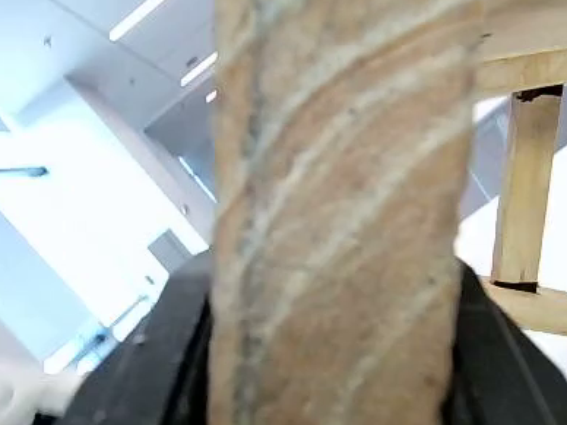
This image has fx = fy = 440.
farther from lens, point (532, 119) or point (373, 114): point (532, 119)
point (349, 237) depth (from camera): 0.059 m
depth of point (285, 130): 0.060 m
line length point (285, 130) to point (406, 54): 0.019 m
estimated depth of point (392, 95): 0.059 m
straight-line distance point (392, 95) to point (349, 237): 0.020 m
